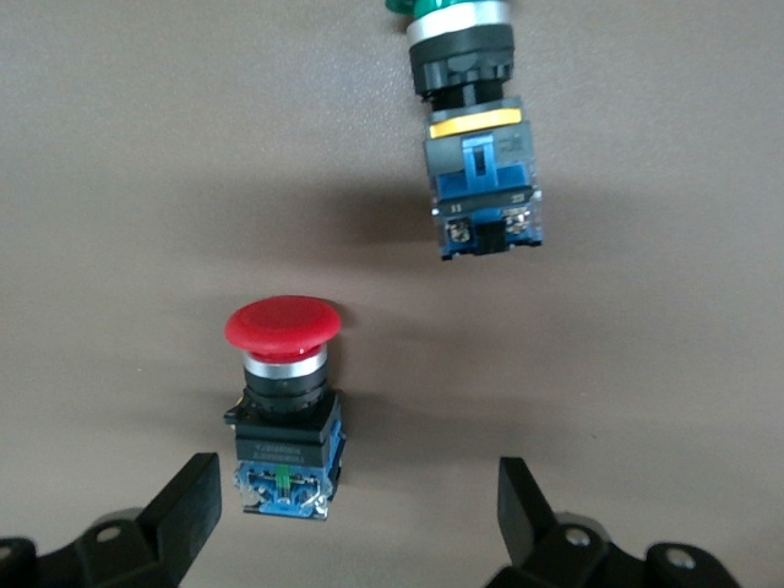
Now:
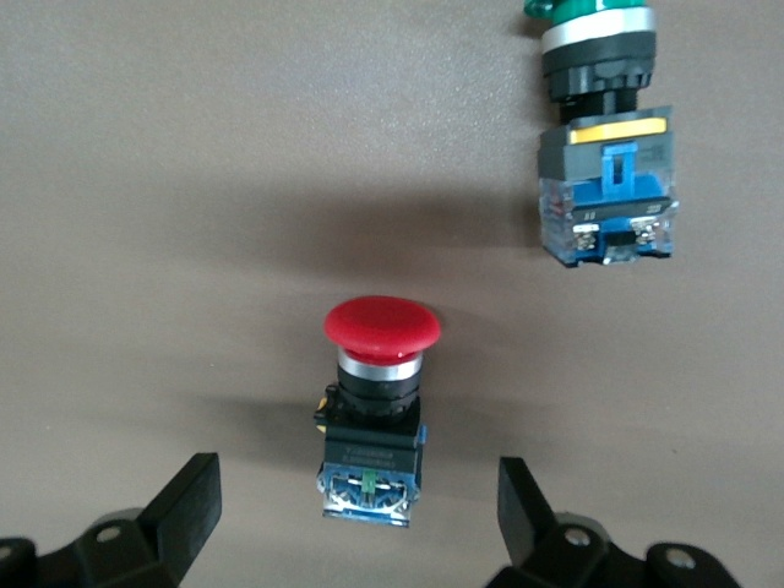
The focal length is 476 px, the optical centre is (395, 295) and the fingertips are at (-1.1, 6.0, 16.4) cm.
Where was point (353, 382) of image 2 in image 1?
[256, 382]
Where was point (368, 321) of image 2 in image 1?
[264, 321]
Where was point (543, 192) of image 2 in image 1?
[430, 186]
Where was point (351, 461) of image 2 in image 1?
[262, 458]
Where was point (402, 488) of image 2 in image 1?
[315, 482]
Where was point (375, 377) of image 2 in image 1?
[275, 376]
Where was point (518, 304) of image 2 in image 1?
[422, 297]
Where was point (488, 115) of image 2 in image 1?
[376, 113]
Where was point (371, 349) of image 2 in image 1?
[268, 349]
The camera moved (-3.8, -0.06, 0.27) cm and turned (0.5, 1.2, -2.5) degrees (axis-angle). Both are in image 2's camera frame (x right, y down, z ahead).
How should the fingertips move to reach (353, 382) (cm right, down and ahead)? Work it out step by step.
Same point in image 1: (256, 382)
Lens distortion: small
Without the rotation = (256, 382) rotated by (-0.5, -1.2, 2.5) degrees = (241, 380)
Shift in x = 241 - 353 = -112 px
Pixels from centre = 241 - 395 = -154 px
Depth = (focal length * move right - pixels from centre * move ahead) / shift = (476 * (-3.8) - (-154) * 0.27) / (-112) = (-1808.8 - (-41.58)) / (-112) = -1767.22 / (-112) = 15.8 cm
Right of the camera = (x - centre x) * depth / focal length = (353 - 395) * 15.8 / 476 = -1.4 cm
Down from the camera = (y - centre y) * depth / focal length = (382 - 295) * 15.8 / 476 = 2.9 cm
Offset = (right, down, depth) - fingertips = (-1.4, 2.9, 15.8) - (-1.1, 6.0, 16.4) = (-0.3, -3.1, -0.6) cm
Between the fingers? no
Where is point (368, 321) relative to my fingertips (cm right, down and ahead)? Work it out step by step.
Same point in image 1: (264, 321)
Lens distortion: small
Without the rotation = (264, 321) rotated by (-0.5, -1.2, 2.5) degrees = (252, 319)
Shift in x = 252 - 368 = -116 px
Pixels from centre = 252 - 395 = -143 px
Depth = (focal length * move right - pixels from centre * move ahead) / shift = (476 * (-3.8) - (-143) * 0.27) / (-116) = (-1808.8 - (-38.61)) / (-116) = -1770.19 / (-116) = 15.3 cm
Right of the camera = (x - centre x) * depth / focal length = (368 - 395) * 15.3 / 476 = -0.9 cm
Down from the camera = (y - centre y) * depth / focal length = (321 - 295) * 15.3 / 476 = 0.8 cm
Offset = (right, down, depth) - fingertips = (-0.9, 0.8, 15.3) - (-1.1, 6.0, 16.4) = (0.2, -5.2, -1.1) cm
Between the fingers? no
